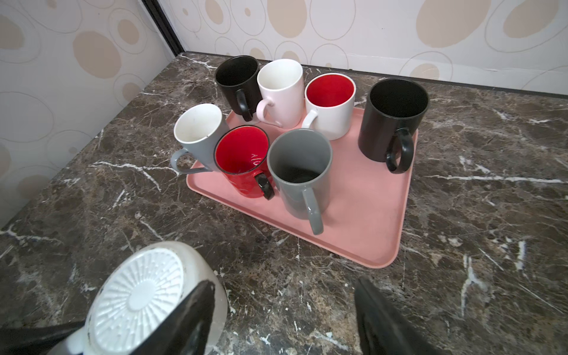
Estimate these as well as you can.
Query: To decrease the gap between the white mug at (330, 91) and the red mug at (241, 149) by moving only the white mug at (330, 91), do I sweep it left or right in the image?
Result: left
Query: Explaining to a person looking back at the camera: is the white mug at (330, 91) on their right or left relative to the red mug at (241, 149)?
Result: left
